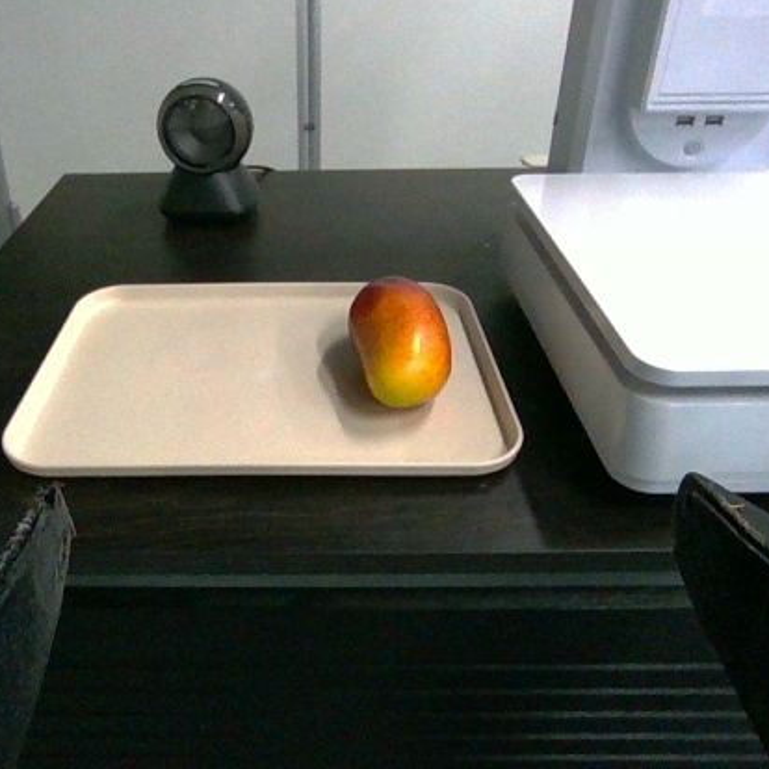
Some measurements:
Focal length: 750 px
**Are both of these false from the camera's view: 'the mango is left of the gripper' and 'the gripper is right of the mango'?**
yes

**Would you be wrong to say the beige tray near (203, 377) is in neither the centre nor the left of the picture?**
yes

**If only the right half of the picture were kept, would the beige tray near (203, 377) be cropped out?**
yes

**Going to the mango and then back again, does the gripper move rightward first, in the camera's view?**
yes

